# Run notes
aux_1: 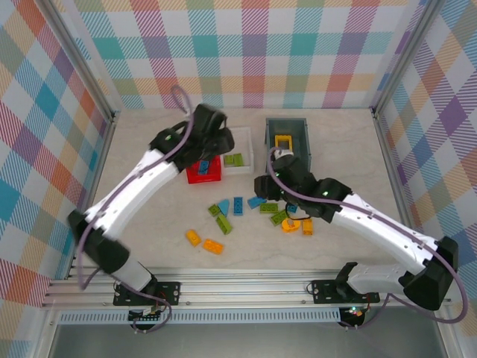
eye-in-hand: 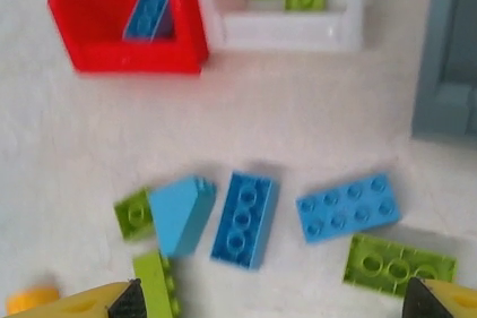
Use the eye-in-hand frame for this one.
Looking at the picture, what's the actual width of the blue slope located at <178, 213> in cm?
4.2
